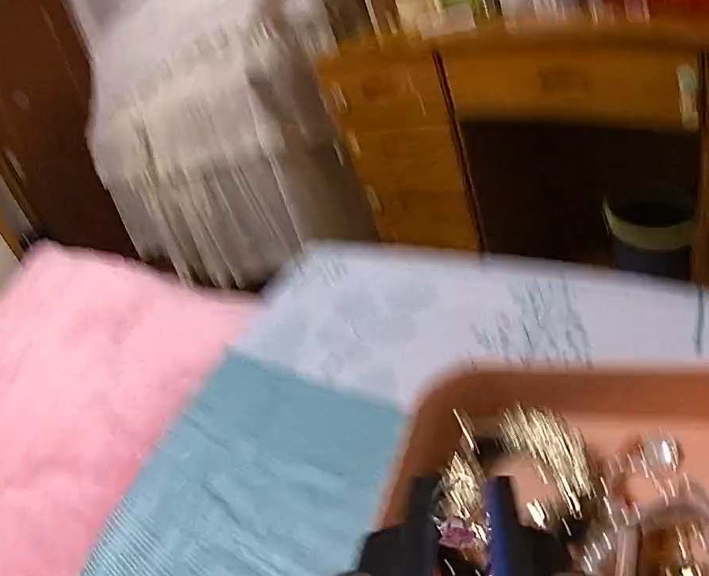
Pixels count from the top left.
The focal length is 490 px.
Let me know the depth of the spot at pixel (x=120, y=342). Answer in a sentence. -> The spot at pixel (x=120, y=342) sits 0.77 m from the camera.
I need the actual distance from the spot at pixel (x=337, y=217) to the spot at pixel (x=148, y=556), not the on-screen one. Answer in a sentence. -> Measured in 3D, the distance from the spot at pixel (x=337, y=217) to the spot at pixel (x=148, y=556) is 1.15 m.
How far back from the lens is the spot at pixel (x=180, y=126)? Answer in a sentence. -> The depth of the spot at pixel (x=180, y=126) is 1.40 m.
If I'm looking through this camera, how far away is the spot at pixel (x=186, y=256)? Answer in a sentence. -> From the lens, the spot at pixel (x=186, y=256) is about 1.92 m away.
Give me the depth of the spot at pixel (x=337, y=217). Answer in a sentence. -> Seen from the camera, the spot at pixel (x=337, y=217) lies at a depth of 1.35 m.
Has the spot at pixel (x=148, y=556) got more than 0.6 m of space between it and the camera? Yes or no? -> no
